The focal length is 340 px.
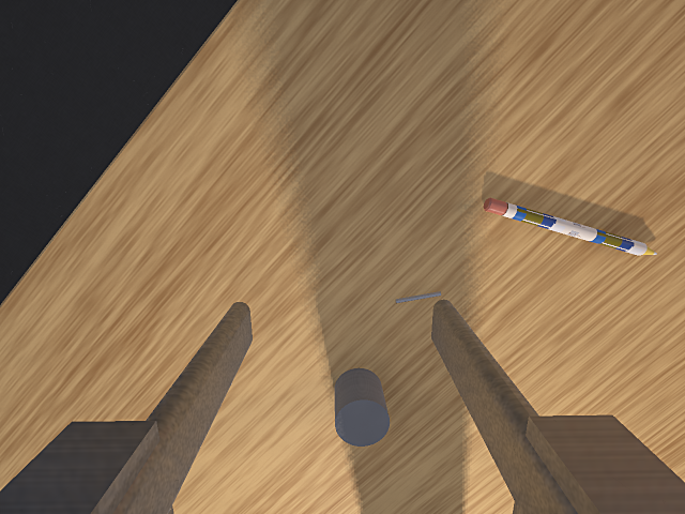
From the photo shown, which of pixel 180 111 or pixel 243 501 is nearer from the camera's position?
pixel 180 111

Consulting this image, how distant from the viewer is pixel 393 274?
0.744 feet

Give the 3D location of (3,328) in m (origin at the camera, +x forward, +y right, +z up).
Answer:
(0.227, -0.226, -0.048)

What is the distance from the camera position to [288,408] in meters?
0.25

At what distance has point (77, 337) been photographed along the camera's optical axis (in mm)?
231

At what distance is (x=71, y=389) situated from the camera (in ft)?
0.79

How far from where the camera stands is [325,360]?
0.791 feet

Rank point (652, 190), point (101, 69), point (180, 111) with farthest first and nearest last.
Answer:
point (101, 69), point (652, 190), point (180, 111)

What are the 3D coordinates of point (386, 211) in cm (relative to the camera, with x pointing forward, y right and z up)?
(21.6, 2.8, 2.9)

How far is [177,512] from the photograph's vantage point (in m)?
0.27

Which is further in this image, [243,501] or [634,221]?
[243,501]

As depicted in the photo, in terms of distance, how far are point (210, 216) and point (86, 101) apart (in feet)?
2.97

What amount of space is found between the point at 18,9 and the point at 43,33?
0.219ft

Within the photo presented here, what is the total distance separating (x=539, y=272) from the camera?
230mm

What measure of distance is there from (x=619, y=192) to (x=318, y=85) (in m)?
0.20

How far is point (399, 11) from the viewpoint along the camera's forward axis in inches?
7.43

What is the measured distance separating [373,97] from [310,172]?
0.06 m
